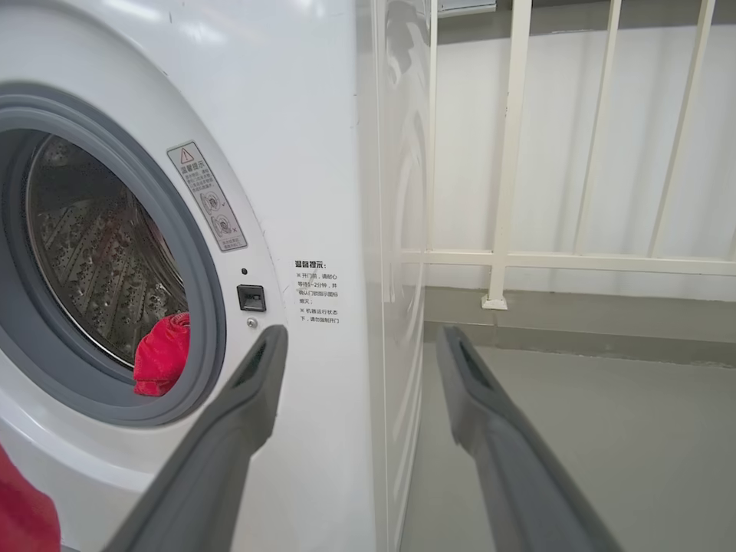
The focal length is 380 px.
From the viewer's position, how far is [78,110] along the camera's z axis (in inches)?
10.59

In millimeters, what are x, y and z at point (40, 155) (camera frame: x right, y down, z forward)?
(-360, -133, 395)

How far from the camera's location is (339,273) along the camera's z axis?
24.7cm

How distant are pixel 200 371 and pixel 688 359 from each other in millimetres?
1175

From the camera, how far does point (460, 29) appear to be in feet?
3.308

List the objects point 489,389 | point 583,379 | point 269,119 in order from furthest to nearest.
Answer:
point 583,379 > point 269,119 > point 489,389

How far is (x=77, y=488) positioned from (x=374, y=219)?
50.8cm

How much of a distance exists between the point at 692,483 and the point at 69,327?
1.014 m

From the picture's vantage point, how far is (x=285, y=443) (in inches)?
12.26

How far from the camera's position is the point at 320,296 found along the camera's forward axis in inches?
10.04

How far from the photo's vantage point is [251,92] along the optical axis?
0.221 meters

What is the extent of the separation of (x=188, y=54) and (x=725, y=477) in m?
0.978

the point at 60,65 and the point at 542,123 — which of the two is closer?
the point at 60,65

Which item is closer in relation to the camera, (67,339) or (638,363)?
(67,339)

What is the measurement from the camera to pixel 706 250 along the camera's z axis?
1.040m

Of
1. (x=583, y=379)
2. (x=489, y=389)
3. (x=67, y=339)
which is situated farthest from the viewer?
(x=583, y=379)

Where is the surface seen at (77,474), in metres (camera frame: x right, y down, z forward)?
(-0.350, 0.238, 0.409)

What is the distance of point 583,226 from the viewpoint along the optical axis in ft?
3.481

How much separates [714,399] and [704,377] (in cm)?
9.7

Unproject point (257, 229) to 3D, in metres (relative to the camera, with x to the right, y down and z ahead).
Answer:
(-0.080, -0.033, 0.268)

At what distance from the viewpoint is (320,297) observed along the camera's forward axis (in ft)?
0.838

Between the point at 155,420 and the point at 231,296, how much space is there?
19.1 cm

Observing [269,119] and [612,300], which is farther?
[612,300]
